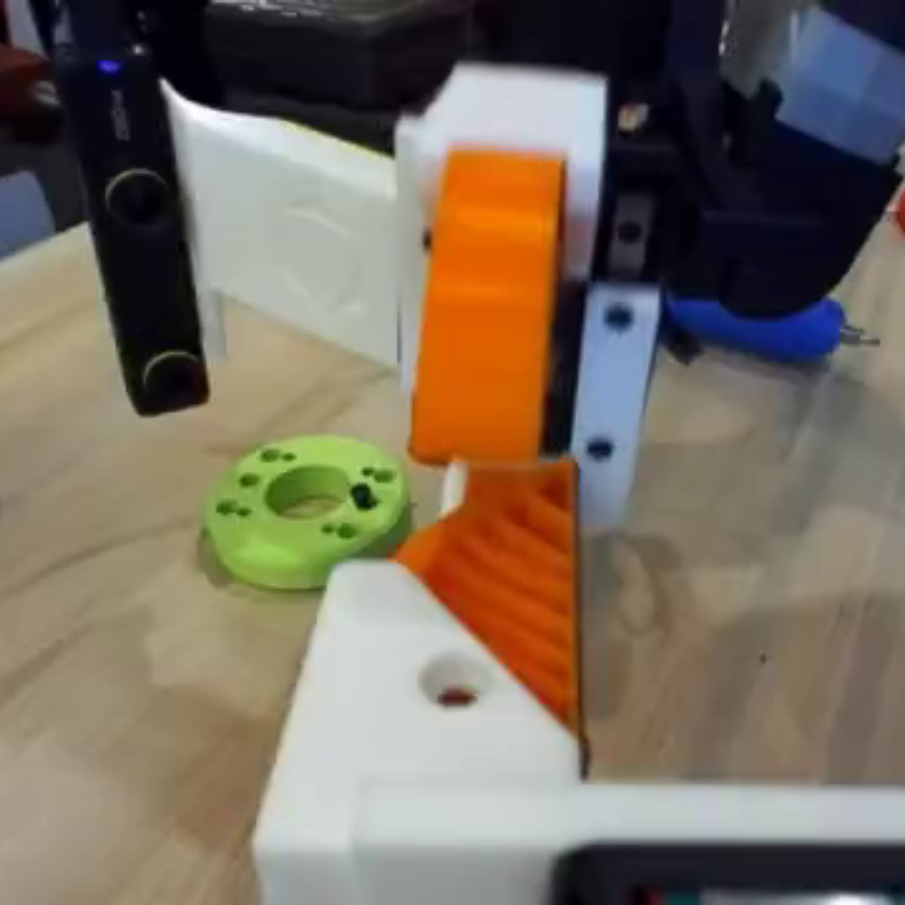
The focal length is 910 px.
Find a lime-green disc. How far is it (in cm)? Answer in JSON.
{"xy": [307, 506], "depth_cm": 42.9}
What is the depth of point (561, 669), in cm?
15.3
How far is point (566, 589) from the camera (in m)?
0.16
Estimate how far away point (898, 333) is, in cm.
58.3
